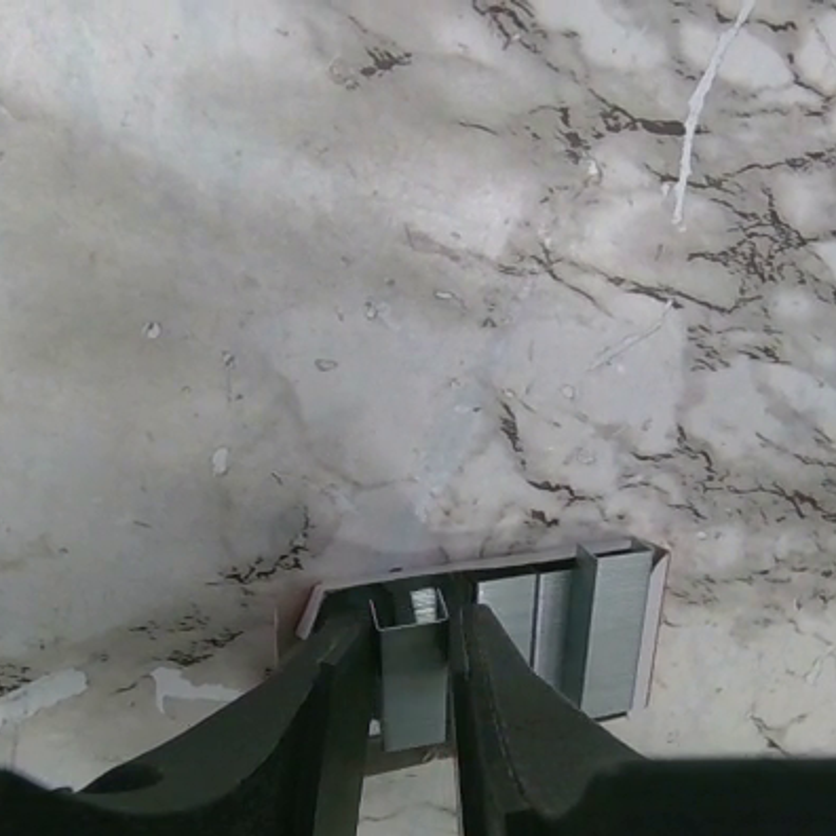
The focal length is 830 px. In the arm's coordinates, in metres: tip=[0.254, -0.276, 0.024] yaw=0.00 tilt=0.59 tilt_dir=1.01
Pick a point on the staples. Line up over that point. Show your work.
Staples: at (598, 625)
Where the gripper would land: (406, 613)
Gap right in the image ≈ 0.040 m
Gap up in the image ≈ -0.010 m
Image right, in the arm's axes = (cos(yaw), sin(yaw)) = (cos(0.00), sin(0.00)) = (1.000, 0.000)
Image up, in the arm's axes = (-sin(yaw), cos(yaw)) = (0.000, 1.000)
Move = gap right * image right + gap up * image up = 0.040 * (1.000, 0.000) + (-0.010) * (0.000, 1.000) = (0.040, -0.010) m
New position = tip + move = (0.254, -0.276) + (0.040, -0.010) = (0.294, -0.286) m
Distance to move = sqrt(0.040^2 + (-0.010)^2) = 0.041 m
Already lined up (within 0.02 m)? 0.041 >= 0.02, so no
